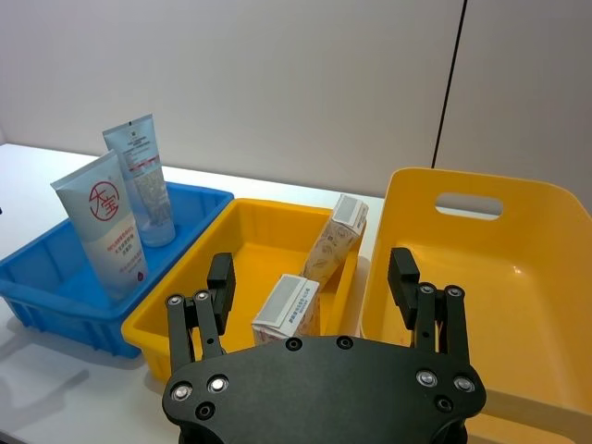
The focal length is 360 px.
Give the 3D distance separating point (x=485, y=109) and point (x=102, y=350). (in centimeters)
52.9
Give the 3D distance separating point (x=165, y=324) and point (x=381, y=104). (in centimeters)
39.2
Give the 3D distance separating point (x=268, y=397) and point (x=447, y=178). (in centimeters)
39.1
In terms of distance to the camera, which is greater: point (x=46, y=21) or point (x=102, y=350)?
point (x=46, y=21)
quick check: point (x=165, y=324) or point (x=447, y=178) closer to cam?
point (x=165, y=324)
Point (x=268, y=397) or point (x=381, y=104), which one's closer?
point (x=268, y=397)
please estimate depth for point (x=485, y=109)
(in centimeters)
46.4
